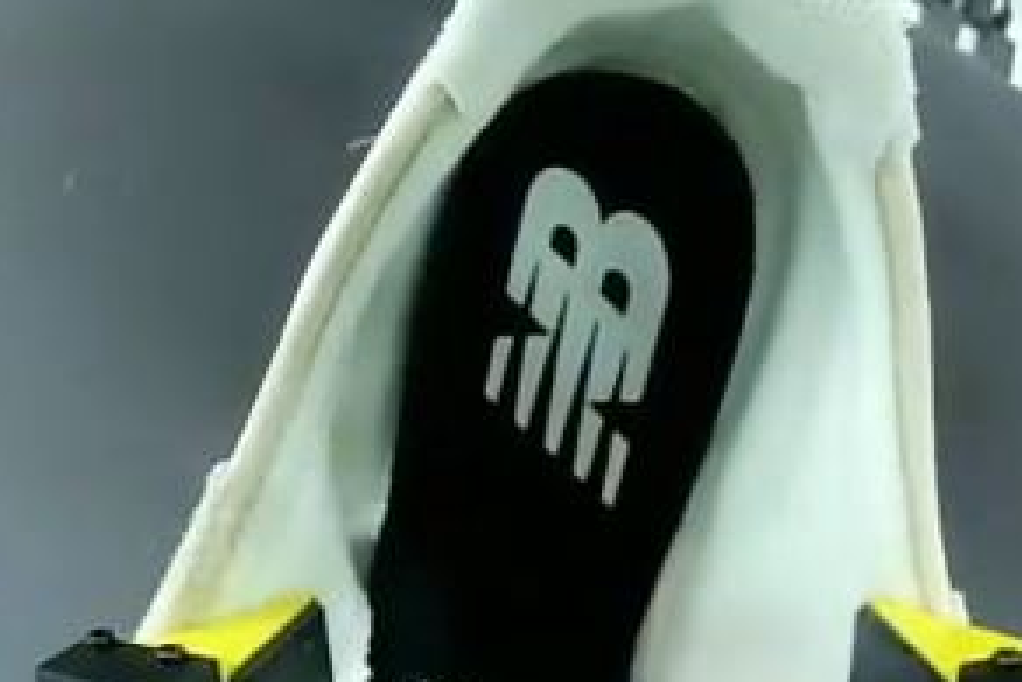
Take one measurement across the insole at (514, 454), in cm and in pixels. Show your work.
Physical span ≈ 5.9 cm
Opposite edges: (396, 434), (693, 486)
Span in pixels = √((693 − 396)² + (486 − 434)²) = 302 px
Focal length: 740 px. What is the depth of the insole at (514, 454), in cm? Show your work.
Depth = focal length × physical span / span in pixels = 740 × 5.9 / 302 = 14.5 cm
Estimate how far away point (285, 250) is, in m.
0.17
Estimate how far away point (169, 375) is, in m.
0.17
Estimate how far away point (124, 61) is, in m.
0.17
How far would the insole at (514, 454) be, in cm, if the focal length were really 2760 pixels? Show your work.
Depth = focal length × physical span / span in pixels = 2760 × 5.9 / 302 = 53.9 cm
